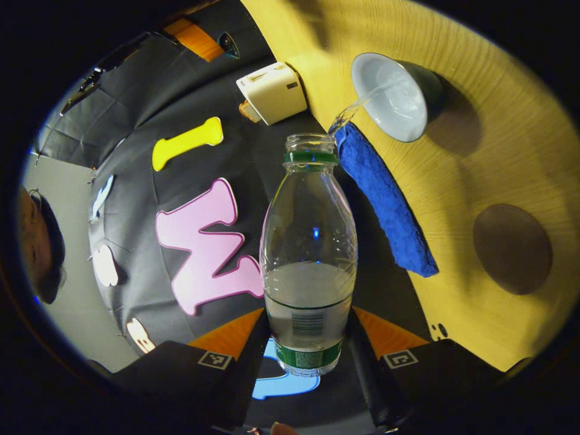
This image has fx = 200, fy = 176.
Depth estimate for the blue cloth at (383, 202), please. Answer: 33.6cm
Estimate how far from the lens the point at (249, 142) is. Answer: 52.7cm
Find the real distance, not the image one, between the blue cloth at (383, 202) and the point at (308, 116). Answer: 40.5cm
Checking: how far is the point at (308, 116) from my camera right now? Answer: 53.7cm
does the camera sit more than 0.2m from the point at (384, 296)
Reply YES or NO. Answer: YES
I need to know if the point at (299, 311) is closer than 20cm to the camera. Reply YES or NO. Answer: YES
